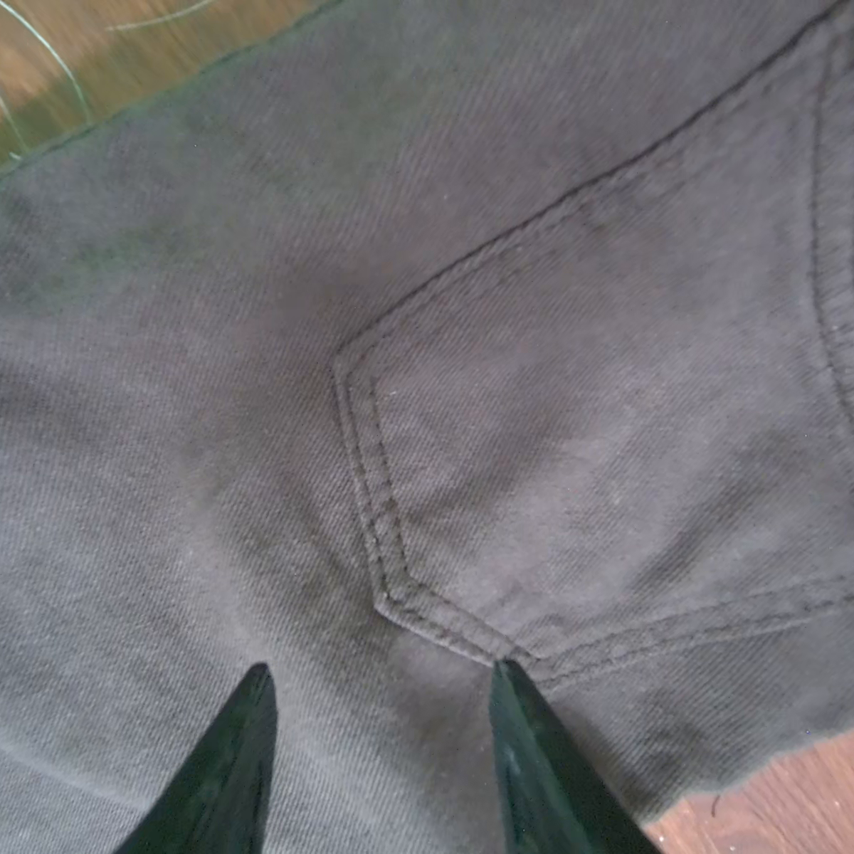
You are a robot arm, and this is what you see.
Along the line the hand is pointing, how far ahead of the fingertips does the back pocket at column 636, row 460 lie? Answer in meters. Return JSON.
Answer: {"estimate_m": 0.046}
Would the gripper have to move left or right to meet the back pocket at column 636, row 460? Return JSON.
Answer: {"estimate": "right"}
